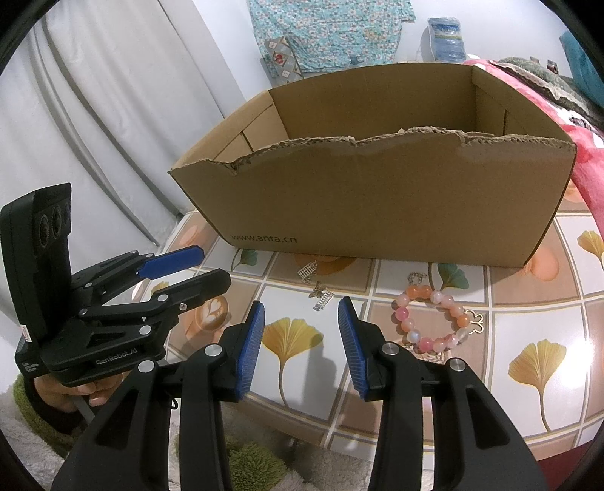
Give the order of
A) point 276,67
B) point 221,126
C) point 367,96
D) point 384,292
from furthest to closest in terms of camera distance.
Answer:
point 276,67, point 367,96, point 221,126, point 384,292

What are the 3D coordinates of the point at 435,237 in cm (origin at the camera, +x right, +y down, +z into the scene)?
(9.4, -0.9, 14.1)

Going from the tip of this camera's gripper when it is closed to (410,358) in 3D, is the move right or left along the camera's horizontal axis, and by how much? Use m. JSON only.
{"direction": "right", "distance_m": 0.037}

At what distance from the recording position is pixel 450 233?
0.434 ft

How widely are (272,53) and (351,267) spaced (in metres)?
2.022

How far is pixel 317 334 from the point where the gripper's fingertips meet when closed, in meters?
0.047

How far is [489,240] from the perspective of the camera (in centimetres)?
12.1

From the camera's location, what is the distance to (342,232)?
0.564 feet

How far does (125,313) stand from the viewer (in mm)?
100

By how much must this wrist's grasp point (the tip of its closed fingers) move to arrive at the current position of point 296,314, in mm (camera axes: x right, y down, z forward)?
(-3, 15, 53)

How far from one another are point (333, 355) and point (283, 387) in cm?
4.5

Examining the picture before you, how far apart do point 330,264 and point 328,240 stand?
0.025 meters

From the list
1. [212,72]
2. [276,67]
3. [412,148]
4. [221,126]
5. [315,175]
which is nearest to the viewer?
[412,148]

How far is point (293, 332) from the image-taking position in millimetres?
173

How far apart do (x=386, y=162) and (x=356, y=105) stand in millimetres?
228

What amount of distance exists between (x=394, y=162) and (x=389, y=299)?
0.101m

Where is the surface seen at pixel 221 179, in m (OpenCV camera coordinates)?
(-0.058, -0.053, 0.162)

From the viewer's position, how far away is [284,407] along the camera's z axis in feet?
0.457

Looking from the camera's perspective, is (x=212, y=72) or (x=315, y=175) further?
(x=212, y=72)

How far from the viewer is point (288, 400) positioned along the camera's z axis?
0.142 meters

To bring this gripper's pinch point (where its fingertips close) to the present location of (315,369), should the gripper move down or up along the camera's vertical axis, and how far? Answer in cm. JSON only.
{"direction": "down", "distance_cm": 4.8}

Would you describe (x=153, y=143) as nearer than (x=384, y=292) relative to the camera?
No

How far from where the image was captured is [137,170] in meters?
1.079

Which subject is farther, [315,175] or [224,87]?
[224,87]

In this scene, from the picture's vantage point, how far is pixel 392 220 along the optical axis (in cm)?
14.3

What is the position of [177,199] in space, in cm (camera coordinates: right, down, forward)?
(-78.3, -33.0, 133.8)

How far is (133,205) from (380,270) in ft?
4.616
